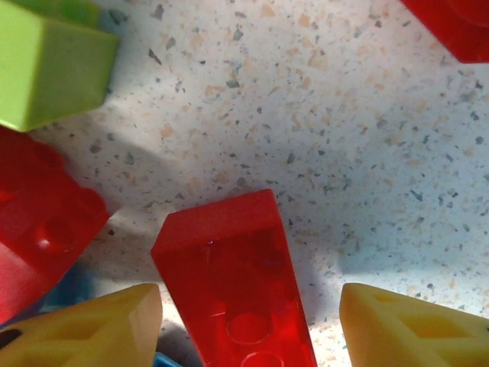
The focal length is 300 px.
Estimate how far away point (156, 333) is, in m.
0.089
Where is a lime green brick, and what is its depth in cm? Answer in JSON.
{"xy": [56, 55], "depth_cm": 5.1}
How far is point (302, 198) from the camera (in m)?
0.092
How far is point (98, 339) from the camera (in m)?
0.060
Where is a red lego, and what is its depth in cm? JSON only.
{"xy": [221, 256], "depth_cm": 7.3}
